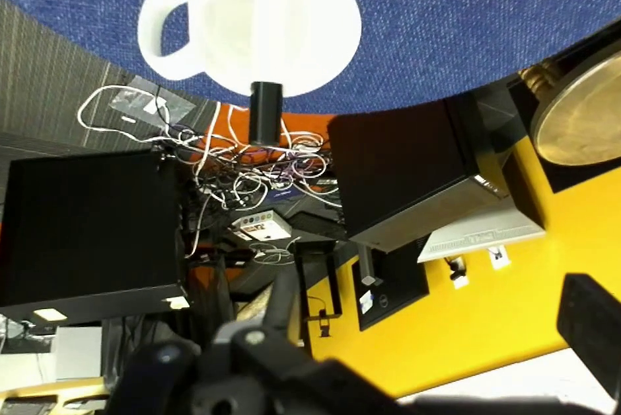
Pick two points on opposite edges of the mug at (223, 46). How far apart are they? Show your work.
True span ≈ 12.5 cm
Endpoints: (139, 46), (358, 46)
Span in the image = 358 - 139 = 219 px
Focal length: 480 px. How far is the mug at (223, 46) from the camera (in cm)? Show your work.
Depth = focal length × true span / span in the image = 480 × 12.5 / 219 = 27.4 cm
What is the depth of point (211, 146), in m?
1.78
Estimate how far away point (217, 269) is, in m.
2.45
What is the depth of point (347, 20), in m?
0.25
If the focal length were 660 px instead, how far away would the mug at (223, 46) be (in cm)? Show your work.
Depth = focal length × true span / span in the image = 660 × 12.5 / 219 = 37.7 cm
